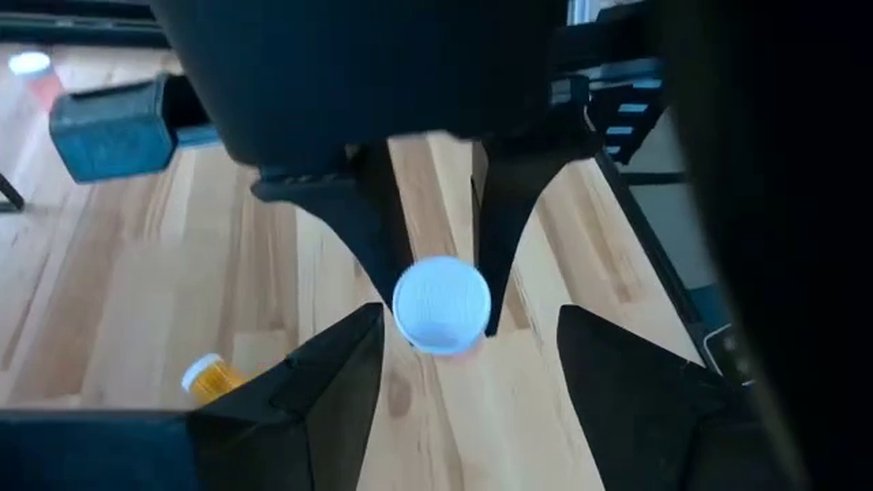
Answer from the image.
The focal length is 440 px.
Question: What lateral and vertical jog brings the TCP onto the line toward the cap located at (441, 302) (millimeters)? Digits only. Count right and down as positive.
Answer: -10, -2

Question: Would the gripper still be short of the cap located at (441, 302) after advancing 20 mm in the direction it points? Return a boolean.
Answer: False

